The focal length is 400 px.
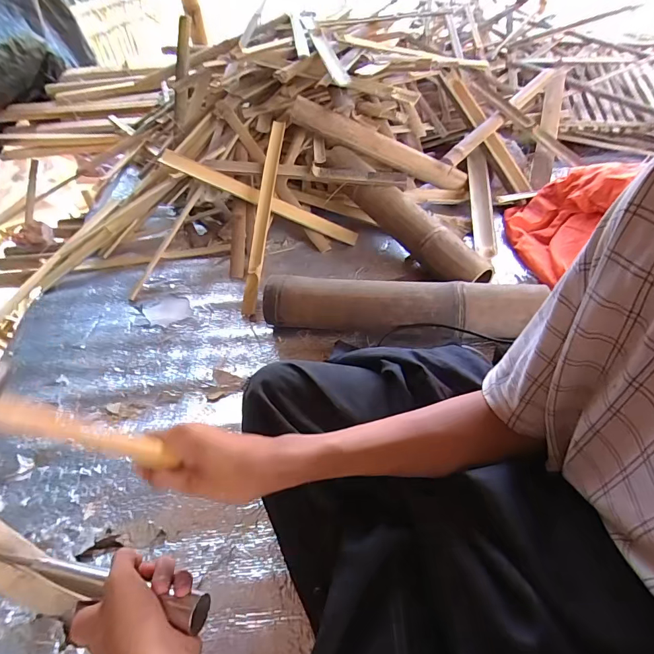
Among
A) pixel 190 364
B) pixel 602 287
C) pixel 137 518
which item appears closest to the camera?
pixel 602 287

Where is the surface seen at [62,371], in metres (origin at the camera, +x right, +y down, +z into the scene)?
(-0.526, 0.089, 0.787)

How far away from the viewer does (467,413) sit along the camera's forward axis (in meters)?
0.419

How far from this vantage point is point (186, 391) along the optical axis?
75.2 centimetres

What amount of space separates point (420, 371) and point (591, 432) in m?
0.214

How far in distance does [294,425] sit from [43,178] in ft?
6.820

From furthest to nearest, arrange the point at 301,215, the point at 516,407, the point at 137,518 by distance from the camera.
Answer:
the point at 301,215 → the point at 137,518 → the point at 516,407

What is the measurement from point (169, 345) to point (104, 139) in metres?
1.090

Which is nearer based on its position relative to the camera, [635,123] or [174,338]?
[174,338]

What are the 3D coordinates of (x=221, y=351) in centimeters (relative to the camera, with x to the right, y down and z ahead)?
(-21.6, 4.9, 81.2)

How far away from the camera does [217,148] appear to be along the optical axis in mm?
1034

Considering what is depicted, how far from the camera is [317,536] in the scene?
0.457 m

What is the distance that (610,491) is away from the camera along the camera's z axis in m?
0.299

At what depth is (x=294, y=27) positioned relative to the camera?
111.7 cm

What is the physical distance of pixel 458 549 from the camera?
36.7 cm

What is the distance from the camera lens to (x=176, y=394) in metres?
0.745

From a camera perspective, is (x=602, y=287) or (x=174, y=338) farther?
(x=174, y=338)

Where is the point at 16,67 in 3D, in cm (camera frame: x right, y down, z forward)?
(-111.1, -92.9, 141.8)

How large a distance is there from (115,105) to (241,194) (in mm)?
962

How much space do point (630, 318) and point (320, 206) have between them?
909 mm

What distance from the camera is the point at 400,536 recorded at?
411mm

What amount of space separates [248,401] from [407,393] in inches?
7.90

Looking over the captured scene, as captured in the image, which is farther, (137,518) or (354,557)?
(137,518)
